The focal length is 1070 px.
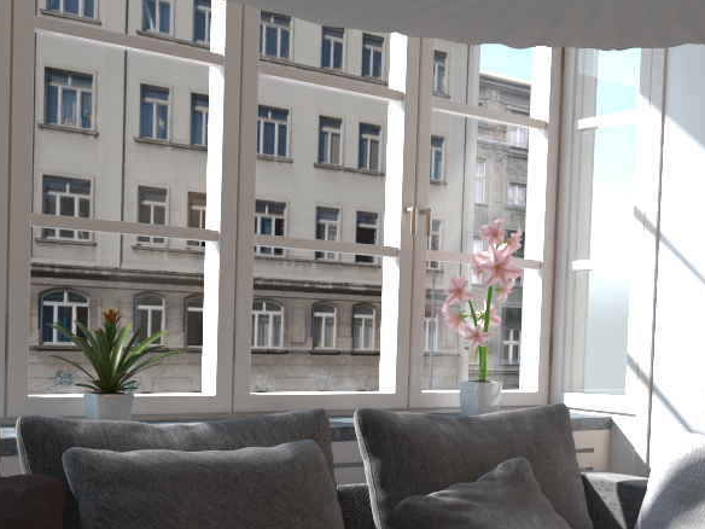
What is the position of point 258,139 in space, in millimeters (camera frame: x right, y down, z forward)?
(-4507, -5994, 53129)

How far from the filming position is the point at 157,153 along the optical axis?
52.9m

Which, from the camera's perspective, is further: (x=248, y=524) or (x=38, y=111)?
(x=38, y=111)

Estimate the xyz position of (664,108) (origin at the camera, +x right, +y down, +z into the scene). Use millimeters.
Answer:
(1090, -543, 3750)

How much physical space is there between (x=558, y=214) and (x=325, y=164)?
4925 cm

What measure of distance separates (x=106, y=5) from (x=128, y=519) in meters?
53.2

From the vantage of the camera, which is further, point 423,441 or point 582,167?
point 582,167

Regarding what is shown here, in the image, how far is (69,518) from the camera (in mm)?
2325

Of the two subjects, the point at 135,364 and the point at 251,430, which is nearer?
the point at 251,430

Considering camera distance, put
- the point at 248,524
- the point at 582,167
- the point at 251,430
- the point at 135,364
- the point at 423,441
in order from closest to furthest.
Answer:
the point at 248,524 → the point at 251,430 → the point at 423,441 → the point at 582,167 → the point at 135,364

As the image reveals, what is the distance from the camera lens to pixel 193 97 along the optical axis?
174ft

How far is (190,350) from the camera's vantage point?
2052 inches

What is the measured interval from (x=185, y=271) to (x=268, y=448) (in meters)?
50.6

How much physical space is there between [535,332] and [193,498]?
15175 mm

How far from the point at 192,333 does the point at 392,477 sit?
5008 cm

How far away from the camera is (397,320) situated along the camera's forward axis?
145 inches

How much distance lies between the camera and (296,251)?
52.8m

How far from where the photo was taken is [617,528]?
3.27 m

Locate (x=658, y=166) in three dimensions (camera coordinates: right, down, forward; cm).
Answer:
(107, -34, 374)

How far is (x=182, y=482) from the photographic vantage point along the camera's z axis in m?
2.36

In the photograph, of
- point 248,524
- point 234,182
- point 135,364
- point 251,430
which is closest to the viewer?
point 248,524

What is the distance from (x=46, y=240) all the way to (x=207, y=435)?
169 feet

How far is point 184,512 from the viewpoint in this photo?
2.32 m
